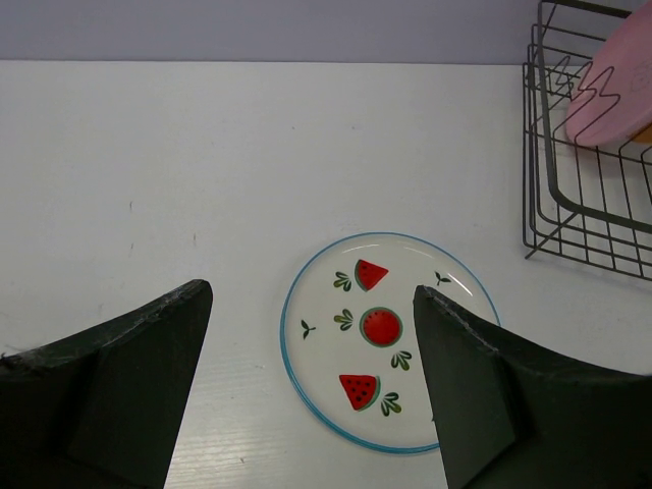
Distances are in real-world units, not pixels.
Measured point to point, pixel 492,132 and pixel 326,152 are 245 mm apart.
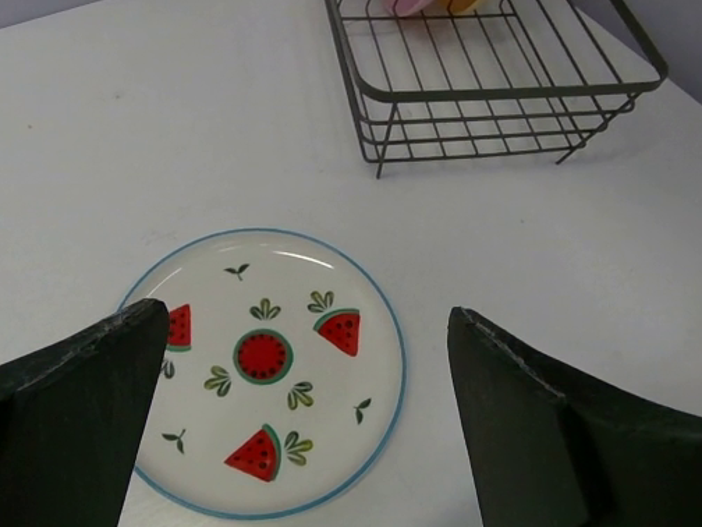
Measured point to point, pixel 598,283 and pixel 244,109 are 344 mm apart.
